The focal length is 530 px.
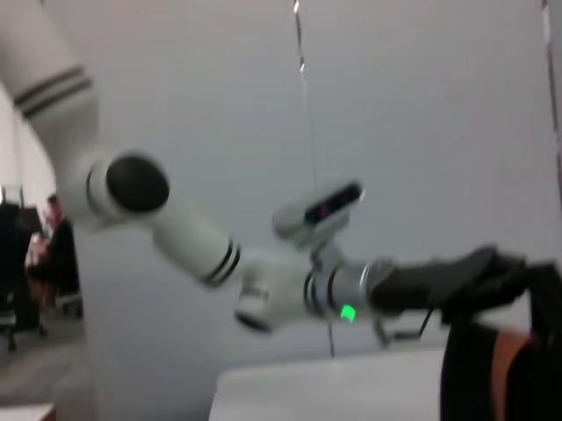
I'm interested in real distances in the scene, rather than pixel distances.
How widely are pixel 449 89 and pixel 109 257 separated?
1.990 ft

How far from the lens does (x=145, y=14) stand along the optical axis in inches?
32.48

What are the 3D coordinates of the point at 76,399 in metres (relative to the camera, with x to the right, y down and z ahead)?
(-0.986, 0.882, 2.517)

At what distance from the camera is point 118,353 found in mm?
865

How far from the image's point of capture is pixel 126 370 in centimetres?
86.8

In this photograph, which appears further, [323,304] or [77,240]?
[77,240]

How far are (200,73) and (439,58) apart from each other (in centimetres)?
37.9

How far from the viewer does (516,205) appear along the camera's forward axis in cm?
87.8

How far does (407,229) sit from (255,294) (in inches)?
15.75

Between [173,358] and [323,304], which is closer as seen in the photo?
[323,304]

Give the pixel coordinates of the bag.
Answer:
(479, 373)

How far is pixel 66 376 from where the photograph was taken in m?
2.879

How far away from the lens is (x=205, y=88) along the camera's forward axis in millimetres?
836

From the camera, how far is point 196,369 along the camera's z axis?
0.873 metres

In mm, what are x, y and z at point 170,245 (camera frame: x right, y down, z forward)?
(-117, 34, 533)

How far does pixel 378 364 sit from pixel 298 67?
19.66 inches

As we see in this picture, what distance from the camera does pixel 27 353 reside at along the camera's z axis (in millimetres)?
3422

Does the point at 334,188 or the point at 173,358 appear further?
the point at 173,358
